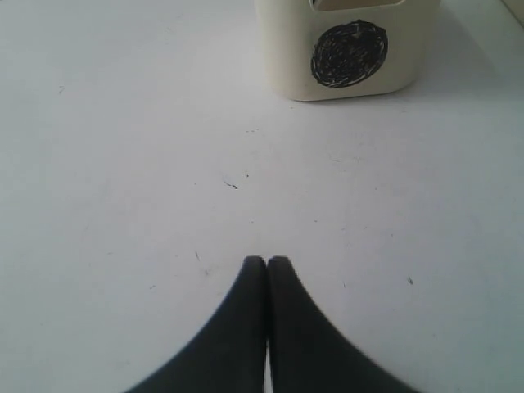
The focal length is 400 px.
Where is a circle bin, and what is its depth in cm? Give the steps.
Position in the image: (353, 50)
Edges: (264, 50), (424, 50)
Span in pixels = 424 - 264 = 160 px
Actual span ~ 14.6 cm
Distance from the camera = focal length * actual span / span in pixels = 400 * 14.6 / 160 = 36.5 cm
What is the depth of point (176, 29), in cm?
55.2
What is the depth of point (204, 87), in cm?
43.5
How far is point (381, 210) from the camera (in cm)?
29.2
